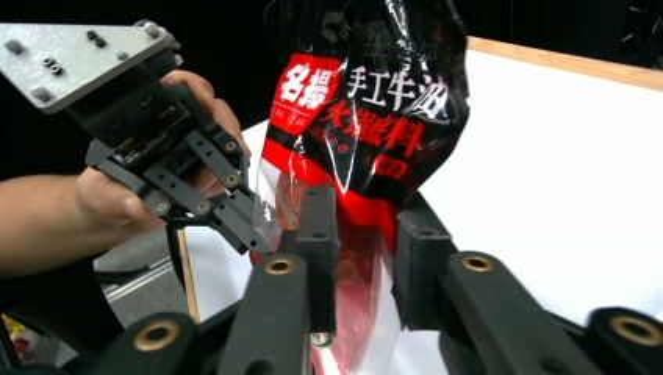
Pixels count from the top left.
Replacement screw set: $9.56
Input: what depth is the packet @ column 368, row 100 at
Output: 94 mm
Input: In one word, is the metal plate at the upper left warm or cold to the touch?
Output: Unknown; a photo can't show its temperature.
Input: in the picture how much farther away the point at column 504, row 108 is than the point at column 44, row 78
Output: 255 mm
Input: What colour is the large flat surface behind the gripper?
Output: The large flat surface is white.
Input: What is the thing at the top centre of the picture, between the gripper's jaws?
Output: A plastic food packet
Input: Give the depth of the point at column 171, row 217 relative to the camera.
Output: 178 mm
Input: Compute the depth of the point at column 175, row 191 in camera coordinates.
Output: 178 mm
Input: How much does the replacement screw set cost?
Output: The replacement screw set costs $9.56.
